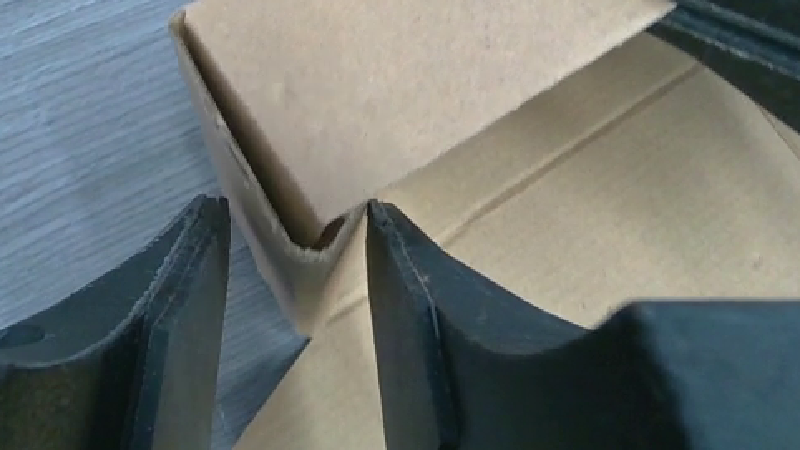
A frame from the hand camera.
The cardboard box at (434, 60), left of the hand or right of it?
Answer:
right
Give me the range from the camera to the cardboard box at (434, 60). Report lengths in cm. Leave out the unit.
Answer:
11.6
